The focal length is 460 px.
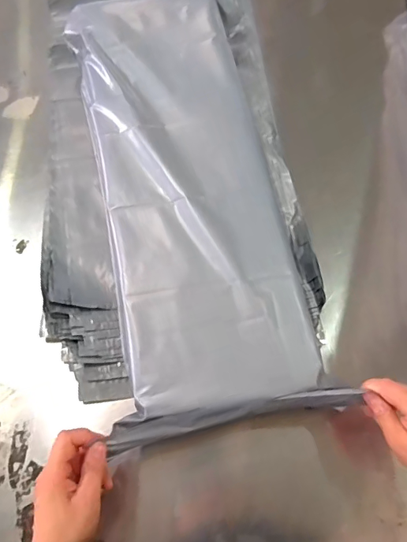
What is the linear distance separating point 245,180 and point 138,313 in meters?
0.213

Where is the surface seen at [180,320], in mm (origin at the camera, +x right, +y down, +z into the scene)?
(-26, 54, 503)

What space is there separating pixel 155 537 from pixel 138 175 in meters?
0.427

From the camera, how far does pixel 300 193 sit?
690mm

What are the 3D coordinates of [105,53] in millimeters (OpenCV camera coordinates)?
(-137, -306, 637)

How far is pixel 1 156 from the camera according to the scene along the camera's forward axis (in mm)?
715

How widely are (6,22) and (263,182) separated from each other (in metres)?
0.684

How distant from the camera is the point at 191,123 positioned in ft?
1.956

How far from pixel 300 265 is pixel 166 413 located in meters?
0.286

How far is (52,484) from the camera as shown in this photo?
421 mm

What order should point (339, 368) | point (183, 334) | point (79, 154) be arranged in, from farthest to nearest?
point (339, 368) > point (79, 154) > point (183, 334)

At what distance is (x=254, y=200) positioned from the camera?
56.2 centimetres

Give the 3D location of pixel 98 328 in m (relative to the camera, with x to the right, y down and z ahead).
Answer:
(-0.136, 0.075, 0.598)

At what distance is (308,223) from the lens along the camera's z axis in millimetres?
684

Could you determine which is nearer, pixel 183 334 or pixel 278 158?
pixel 183 334

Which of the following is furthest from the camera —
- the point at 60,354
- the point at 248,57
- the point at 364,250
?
the point at 364,250

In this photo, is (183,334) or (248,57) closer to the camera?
(183,334)

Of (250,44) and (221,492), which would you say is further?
(250,44)

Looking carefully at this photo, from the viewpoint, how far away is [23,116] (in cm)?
74.6

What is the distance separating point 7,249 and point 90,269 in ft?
0.433

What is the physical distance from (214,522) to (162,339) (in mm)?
228

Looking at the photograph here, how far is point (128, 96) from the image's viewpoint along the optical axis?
1.987 feet

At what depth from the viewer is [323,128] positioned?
2.350 ft
